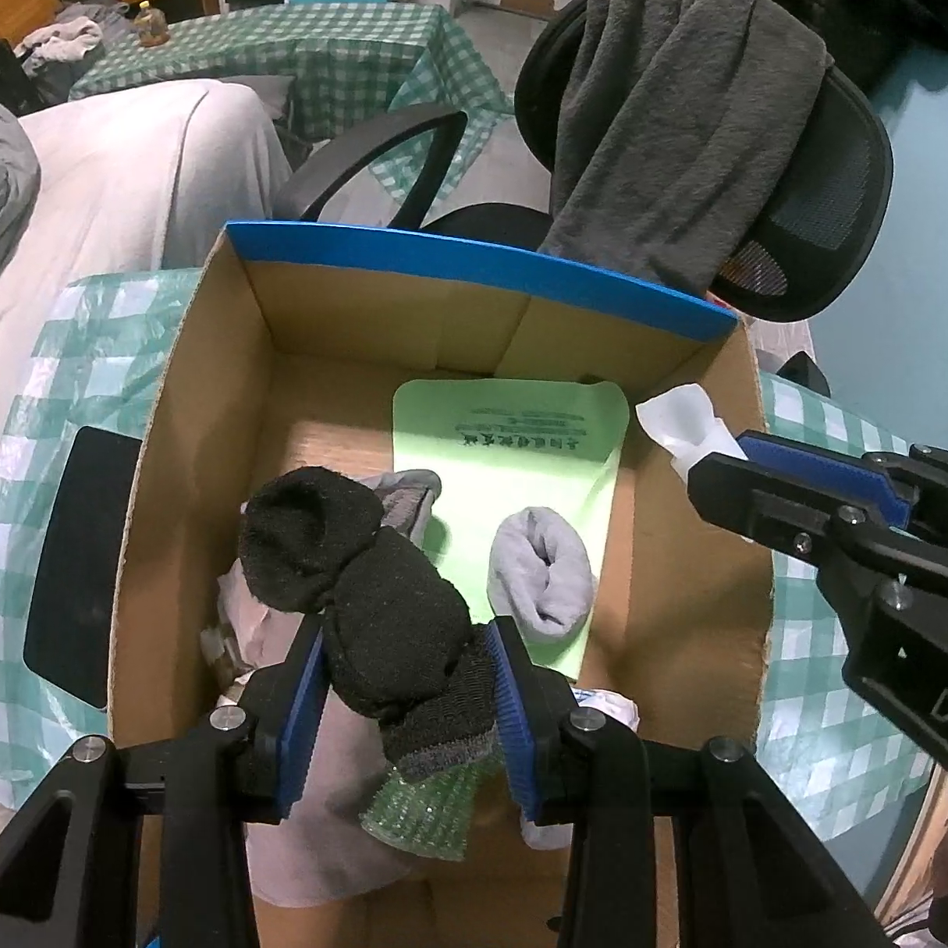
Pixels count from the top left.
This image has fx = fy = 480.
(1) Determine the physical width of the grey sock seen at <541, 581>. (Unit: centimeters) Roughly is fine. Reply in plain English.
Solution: The grey sock seen at <541, 581>: about 5cm.
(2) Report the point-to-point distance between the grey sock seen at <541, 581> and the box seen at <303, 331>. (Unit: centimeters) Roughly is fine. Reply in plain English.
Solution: I'd say 17cm.
